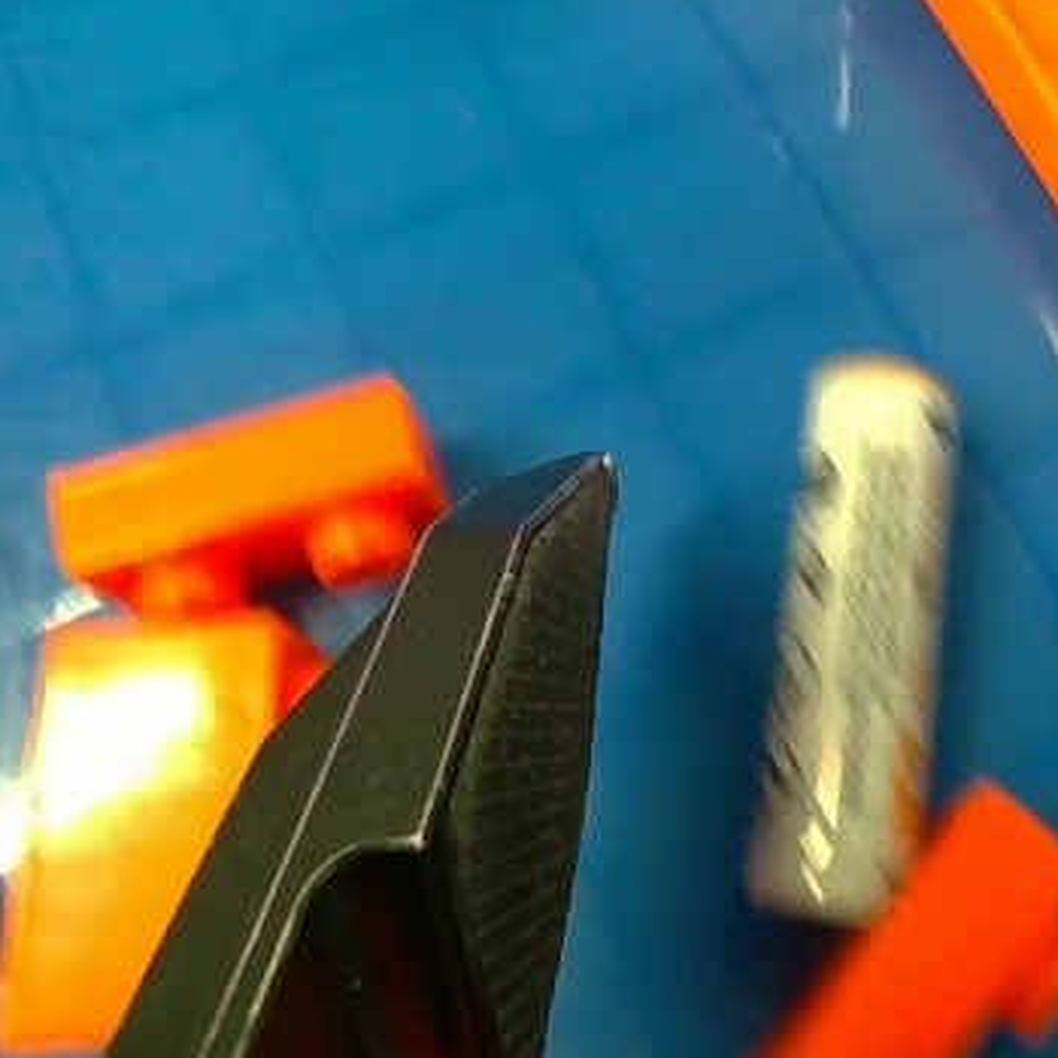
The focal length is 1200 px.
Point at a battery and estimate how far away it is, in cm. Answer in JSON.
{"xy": [847, 626], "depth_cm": 10.6}
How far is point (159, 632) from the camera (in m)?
0.102
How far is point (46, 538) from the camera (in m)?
0.119
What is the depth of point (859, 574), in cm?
10.8
